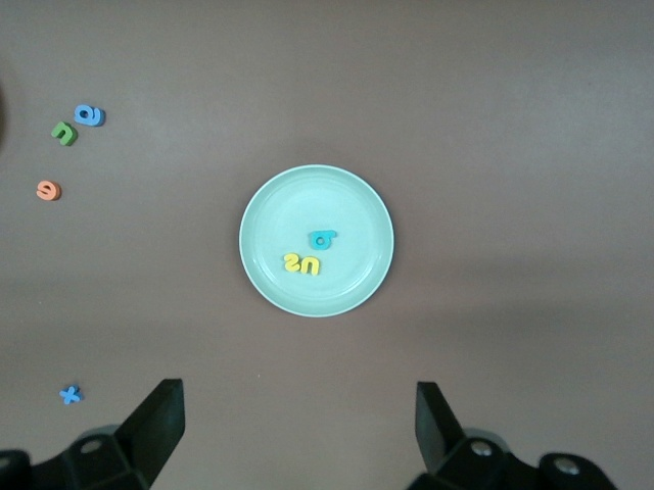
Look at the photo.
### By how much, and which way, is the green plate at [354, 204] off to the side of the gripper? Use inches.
right 1.8 in

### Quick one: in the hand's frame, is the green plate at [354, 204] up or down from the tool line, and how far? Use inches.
up 2.9 in

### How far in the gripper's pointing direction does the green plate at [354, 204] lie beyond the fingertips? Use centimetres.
36.3 cm

